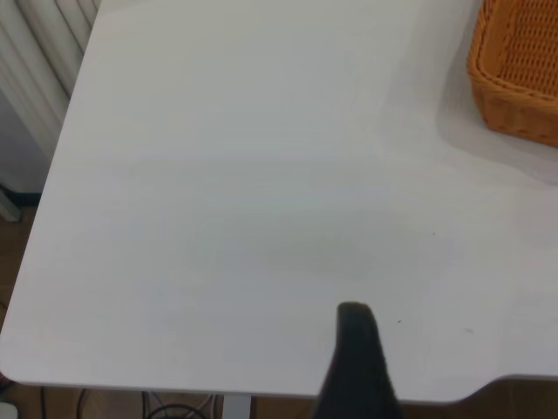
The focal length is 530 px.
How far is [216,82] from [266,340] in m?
0.306

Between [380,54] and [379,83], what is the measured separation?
0.043 metres

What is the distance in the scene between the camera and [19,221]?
1.465m

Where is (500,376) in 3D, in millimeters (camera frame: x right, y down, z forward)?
(182, 136, 455)

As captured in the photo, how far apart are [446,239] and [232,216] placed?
210 mm

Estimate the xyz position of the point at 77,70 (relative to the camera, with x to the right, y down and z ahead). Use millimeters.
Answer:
(-296, -207, 768)

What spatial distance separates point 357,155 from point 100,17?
37.3cm

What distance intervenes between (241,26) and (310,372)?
0.420 m

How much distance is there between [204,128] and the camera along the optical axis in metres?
0.587

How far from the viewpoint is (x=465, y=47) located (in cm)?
62.3

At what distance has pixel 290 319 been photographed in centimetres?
48.5

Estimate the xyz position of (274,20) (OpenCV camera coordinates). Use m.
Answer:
(-0.013, -0.239, 0.657)

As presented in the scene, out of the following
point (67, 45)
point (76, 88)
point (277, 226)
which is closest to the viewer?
point (277, 226)

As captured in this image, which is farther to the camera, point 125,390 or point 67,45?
point 67,45

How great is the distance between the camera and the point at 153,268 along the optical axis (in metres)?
0.513

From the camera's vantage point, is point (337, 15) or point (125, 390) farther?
point (337, 15)

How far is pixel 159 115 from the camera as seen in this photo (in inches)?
23.53

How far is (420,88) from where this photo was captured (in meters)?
0.599

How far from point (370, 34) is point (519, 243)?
0.300 metres

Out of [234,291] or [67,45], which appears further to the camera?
[67,45]

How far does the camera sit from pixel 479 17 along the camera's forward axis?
52.8 centimetres

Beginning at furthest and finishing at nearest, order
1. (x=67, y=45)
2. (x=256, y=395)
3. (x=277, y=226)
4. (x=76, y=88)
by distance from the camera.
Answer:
(x=67, y=45), (x=76, y=88), (x=277, y=226), (x=256, y=395)

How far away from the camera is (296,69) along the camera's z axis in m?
0.620
